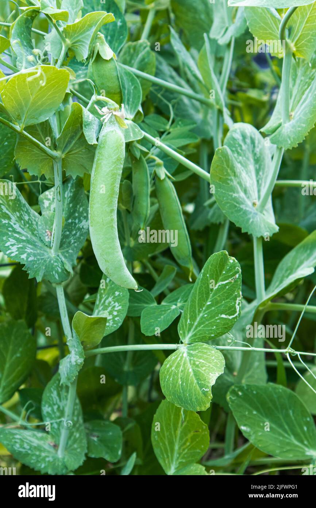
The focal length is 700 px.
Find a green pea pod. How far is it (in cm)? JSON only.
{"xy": [108, 204], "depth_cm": 30.2}
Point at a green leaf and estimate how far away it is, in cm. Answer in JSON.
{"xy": [243, 180], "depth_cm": 36.3}
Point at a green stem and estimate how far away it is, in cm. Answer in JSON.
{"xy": [169, 86], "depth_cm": 40.0}
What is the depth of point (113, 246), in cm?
30.5
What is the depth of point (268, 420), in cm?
36.9
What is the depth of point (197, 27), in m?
0.455
